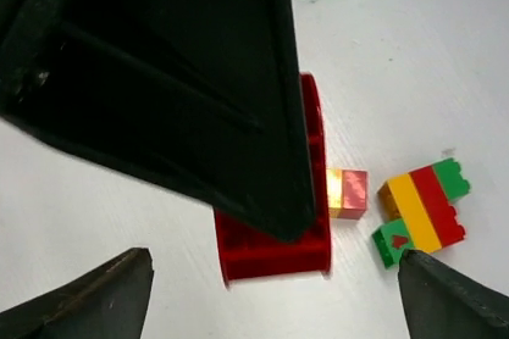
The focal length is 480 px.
If the green brick at x=454, y=184 were slid to the green lego at x=392, y=239, which way would it move in the image, down or up?
Options: down | up
down
OK, so which way does the green lego at x=392, y=239 need to be slid to line up with the gripper, left or right in this view?
Options: right | left
left
which direction does the green brick at x=454, y=184 have to move sideways to be centered in the pic?
Options: right | left
left
